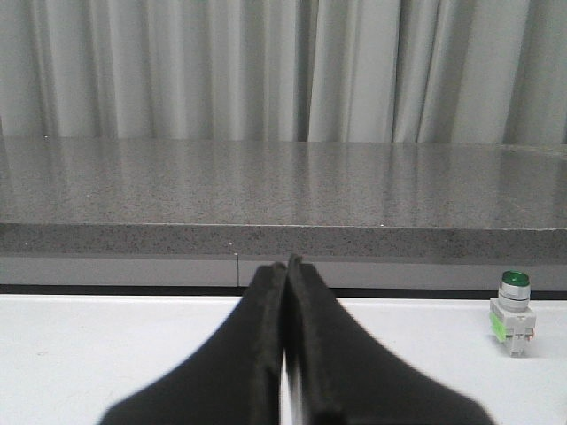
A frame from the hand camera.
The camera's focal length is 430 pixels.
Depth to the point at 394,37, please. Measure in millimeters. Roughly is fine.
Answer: 1054mm
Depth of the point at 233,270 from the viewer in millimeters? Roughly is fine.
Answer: 551mm
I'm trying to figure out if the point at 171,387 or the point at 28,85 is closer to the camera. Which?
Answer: The point at 171,387
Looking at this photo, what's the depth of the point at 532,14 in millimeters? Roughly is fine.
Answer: 1096mm
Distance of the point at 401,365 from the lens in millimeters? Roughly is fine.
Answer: 71mm
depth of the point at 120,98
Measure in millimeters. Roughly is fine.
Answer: 1119mm
